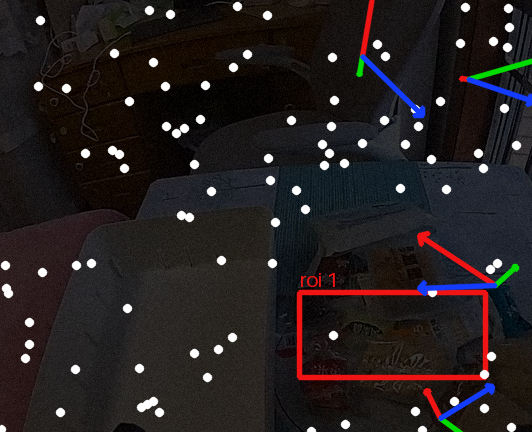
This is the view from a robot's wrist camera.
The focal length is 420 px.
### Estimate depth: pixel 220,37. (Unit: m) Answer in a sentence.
The camera is separated from pixel 220,37 by 1.21 m.

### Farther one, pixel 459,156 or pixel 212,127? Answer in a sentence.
In terms of distance to the camera, between pixel 459,156 and pixel 212,127 the larger belongs to pixel 212,127.

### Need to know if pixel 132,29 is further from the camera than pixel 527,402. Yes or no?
Yes

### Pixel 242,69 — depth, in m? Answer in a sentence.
Along the camera's viewing axis, pixel 242,69 is 1.28 m out.

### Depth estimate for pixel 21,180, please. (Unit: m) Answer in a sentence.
The estimated depth of pixel 21,180 from the camera is 1.42 m.

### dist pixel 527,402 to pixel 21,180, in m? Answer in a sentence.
The actual distance between pixel 527,402 and pixel 21,180 is close to 1.67 m.

